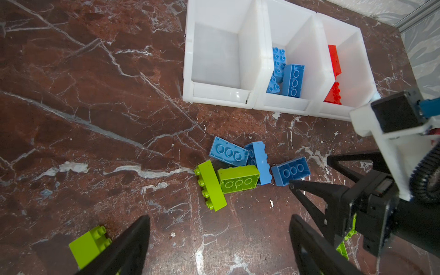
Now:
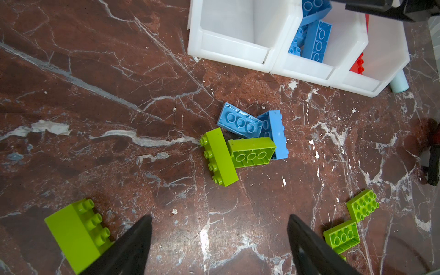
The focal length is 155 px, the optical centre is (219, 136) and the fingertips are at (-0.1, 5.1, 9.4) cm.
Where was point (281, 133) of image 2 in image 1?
[265, 161]
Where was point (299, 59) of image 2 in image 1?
[277, 97]
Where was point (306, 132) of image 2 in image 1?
[291, 156]
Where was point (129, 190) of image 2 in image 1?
[134, 216]
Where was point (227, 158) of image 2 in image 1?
[216, 186]
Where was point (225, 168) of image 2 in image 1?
[215, 195]
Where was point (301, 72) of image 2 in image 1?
[280, 107]
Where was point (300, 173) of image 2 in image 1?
[286, 194]
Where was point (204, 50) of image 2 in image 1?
[195, 97]
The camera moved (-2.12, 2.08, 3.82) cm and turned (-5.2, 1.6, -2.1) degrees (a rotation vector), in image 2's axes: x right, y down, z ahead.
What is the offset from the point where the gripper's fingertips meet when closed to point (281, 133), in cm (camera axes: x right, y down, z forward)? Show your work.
Match in image 1: (265, 161)
Lens distortion: small
Corrected for the turn = (265, 161) rotated by (5.2, -1.6, 2.1) degrees = (259, 148)
Disparity in x = 259 - 281 = -22 px
Pixels from centre = 259 - 219 = 40 px
Depth = (focal length × move right - pixels from centre × move ahead) / disparity = (155 × (-2.12) - 40 × 3.82) / (-22) = (-328.6 - 152.8) / (-22) = -481.4 / (-22) = 21.9 cm
Right of the camera = (x - centre x) × depth / focal length = (281 - 219) × 21.9 / 155 = 8.8 cm
Down from the camera = (y - centre y) × depth / focal length = (133 - 136) × 21.9 / 155 = -0.4 cm
Offset = (right, down, depth) - fingertips = (8.8, -0.4, 21.9) - (-0.1, 5.1, 9.4) = (8.9, -5.5, 12.5) cm
Between the fingers? no
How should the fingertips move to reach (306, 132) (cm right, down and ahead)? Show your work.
Match in image 1: (291, 156)
Lens distortion: small
Corrected for the turn = (291, 156) rotated by (5.2, -1.6, 2.1) degrees = (285, 144)
Disparity in x = 285 - 306 = -21 px
Pixels from centre = 285 - 219 = 66 px
Depth = (focal length × move right - pixels from centre × move ahead) / disparity = (155 × (-2.12) - 66 × 3.82) / (-21) = (-328.6 - 252.12) / (-21) = -580.72 / (-21) = 27.7 cm
Right of the camera ≈ 15.7 cm
Down from the camera ≈ -0.8 cm
Offset = (right, down, depth) - fingertips = (15.7, -0.8, 27.7) - (-0.1, 5.1, 9.4) = (15.8, -5.9, 18.3) cm
Between the fingers? no
